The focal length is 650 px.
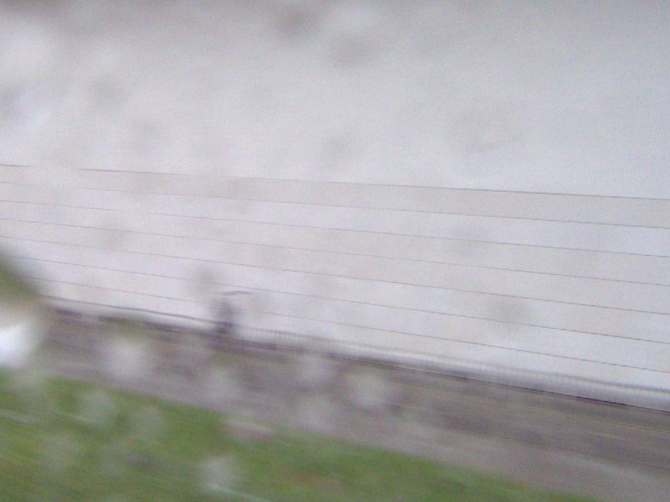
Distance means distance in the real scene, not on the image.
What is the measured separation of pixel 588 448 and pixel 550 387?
13.1ft

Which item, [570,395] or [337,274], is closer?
[570,395]

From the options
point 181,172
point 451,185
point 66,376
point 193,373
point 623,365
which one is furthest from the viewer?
point 181,172

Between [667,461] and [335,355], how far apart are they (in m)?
6.42

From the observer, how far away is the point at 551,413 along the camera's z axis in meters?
10.1

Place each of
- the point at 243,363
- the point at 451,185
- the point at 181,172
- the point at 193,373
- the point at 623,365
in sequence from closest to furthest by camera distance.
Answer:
the point at 193,373 < the point at 243,363 < the point at 623,365 < the point at 451,185 < the point at 181,172

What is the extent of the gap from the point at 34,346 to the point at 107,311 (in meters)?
5.08

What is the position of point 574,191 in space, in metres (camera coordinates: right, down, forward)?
(4.14, -0.99, 12.54)

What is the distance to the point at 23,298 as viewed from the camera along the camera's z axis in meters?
15.6

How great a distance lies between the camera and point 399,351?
13061 millimetres

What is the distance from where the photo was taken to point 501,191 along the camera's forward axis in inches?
506

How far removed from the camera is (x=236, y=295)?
46.3ft

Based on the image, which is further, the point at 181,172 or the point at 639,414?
the point at 181,172

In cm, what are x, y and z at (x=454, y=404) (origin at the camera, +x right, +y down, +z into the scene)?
(170, 215, 981)

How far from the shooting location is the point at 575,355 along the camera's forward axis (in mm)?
12283

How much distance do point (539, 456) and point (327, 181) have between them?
7920 millimetres

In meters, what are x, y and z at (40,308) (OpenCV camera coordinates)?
(-7.22, 1.34, 15.10)

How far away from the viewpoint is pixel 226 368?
400 inches

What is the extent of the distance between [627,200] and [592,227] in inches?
27.0

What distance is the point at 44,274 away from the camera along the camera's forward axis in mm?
15674

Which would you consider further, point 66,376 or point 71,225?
point 71,225

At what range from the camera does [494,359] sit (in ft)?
41.4

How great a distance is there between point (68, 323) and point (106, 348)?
3.65 m
